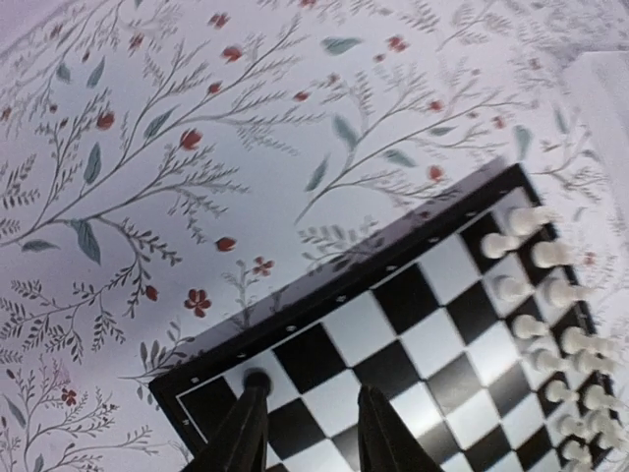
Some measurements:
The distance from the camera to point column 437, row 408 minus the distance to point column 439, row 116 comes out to -2 in.
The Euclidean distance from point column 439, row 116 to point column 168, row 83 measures 8 in.
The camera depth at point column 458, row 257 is 7 in.
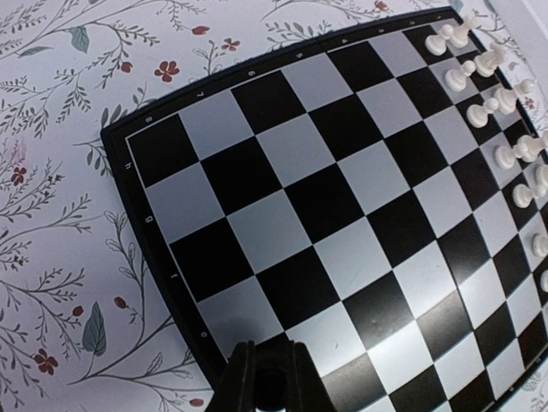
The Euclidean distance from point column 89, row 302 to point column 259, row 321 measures 4 in.
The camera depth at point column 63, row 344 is 6 in.
